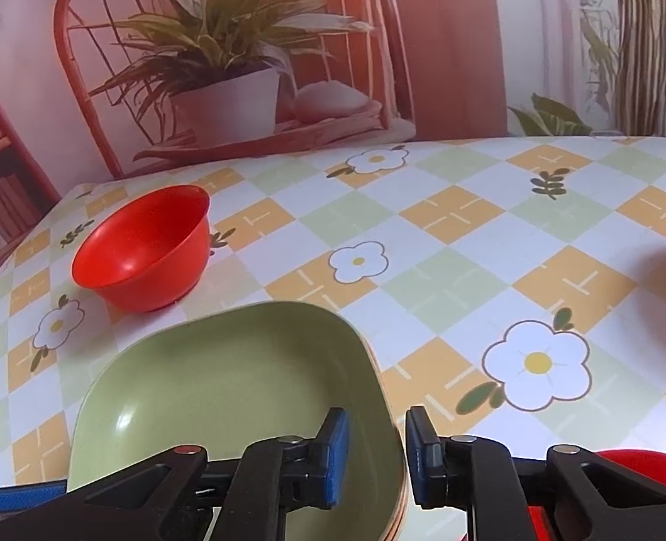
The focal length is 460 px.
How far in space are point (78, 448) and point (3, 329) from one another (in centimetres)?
29.8

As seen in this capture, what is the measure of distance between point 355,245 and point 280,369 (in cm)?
14.5

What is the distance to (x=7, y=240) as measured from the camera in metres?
0.67

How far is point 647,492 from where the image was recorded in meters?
0.06

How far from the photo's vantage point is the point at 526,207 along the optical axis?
0.32m

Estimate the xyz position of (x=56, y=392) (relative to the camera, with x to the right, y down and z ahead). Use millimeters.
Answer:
(-205, 84, 293)

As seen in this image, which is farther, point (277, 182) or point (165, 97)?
point (165, 97)

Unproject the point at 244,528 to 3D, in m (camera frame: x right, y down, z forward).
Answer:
(-0.014, 0.037, 0.060)

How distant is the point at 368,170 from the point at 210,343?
24.6cm

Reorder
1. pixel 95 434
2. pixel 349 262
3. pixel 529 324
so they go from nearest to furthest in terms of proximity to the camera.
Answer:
pixel 95 434
pixel 529 324
pixel 349 262

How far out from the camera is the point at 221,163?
51.5cm

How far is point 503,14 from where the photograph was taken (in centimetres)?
43.6

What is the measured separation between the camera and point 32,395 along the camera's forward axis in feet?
0.97

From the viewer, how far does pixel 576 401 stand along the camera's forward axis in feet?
0.64

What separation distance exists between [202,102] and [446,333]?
17.76 inches

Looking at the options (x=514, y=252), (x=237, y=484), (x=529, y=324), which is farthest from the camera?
(x=514, y=252)

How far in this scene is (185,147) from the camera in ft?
1.96

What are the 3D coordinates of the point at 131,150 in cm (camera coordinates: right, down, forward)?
(-28.5, -17.2, 60.3)

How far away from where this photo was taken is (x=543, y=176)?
34.1cm

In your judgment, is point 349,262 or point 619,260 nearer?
point 619,260

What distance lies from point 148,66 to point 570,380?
1.812 feet

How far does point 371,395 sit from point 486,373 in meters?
0.09
